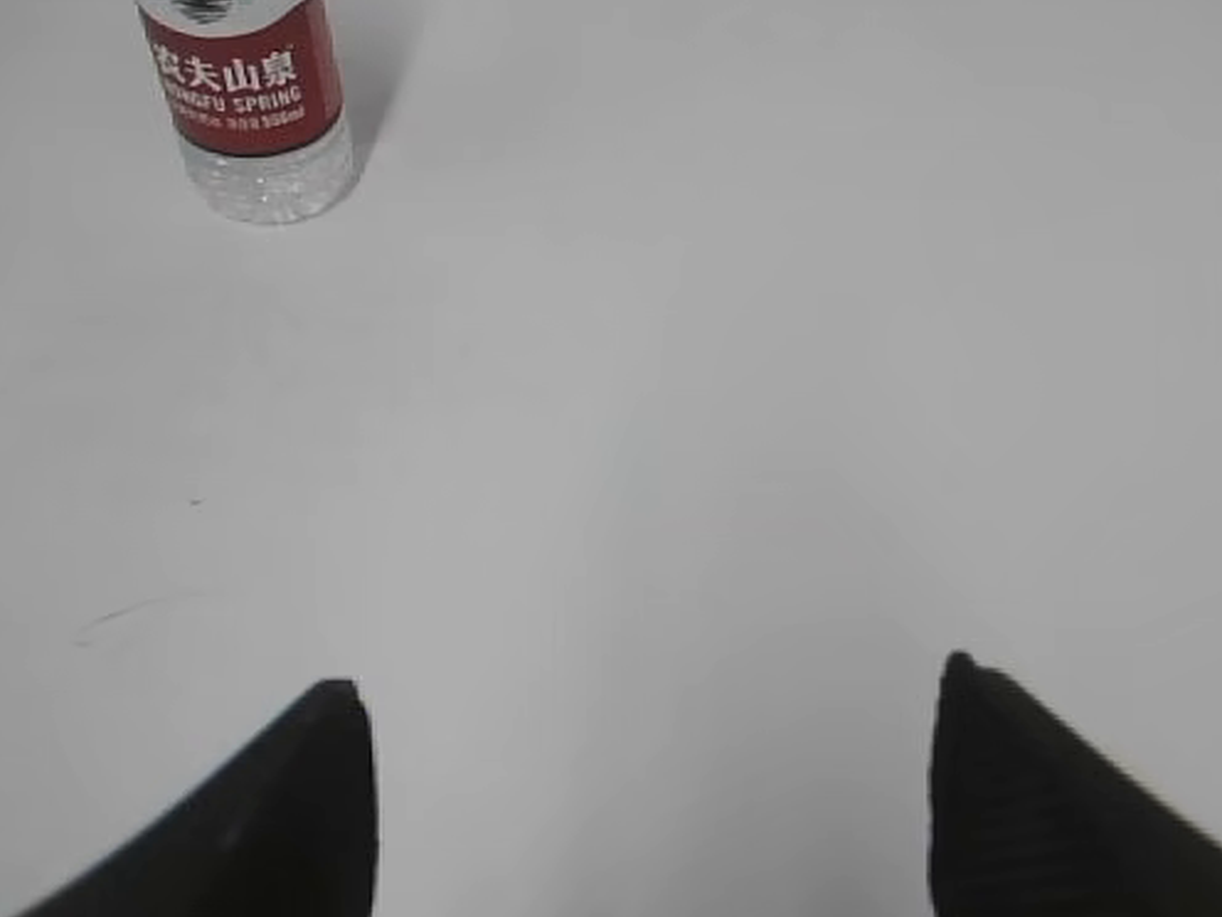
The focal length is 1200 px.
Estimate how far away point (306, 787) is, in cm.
10.1
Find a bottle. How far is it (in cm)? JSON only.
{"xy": [237, 82], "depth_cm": 43.4}
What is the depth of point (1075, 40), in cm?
59.5
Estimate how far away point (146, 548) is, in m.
0.39
